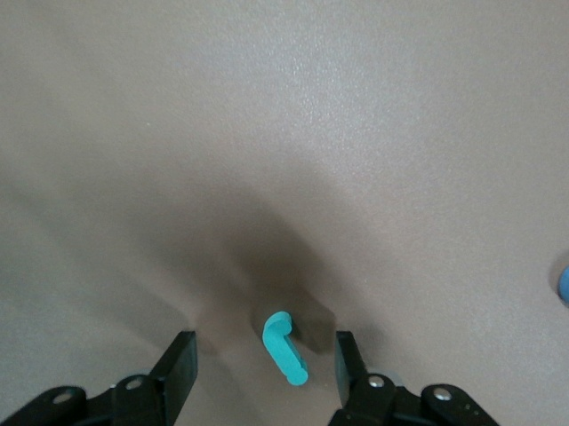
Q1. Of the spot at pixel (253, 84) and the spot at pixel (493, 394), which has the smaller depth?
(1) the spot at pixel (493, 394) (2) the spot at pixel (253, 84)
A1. (2) the spot at pixel (253, 84)

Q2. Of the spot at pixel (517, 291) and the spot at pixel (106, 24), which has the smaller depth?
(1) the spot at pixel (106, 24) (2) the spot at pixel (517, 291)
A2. (1) the spot at pixel (106, 24)

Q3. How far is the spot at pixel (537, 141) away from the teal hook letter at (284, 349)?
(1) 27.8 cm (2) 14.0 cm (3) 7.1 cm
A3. (2) 14.0 cm

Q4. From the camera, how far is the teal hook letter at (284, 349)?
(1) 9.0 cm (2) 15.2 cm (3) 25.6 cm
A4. (2) 15.2 cm

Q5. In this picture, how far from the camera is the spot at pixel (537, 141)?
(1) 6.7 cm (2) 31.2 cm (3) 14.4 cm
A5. (3) 14.4 cm

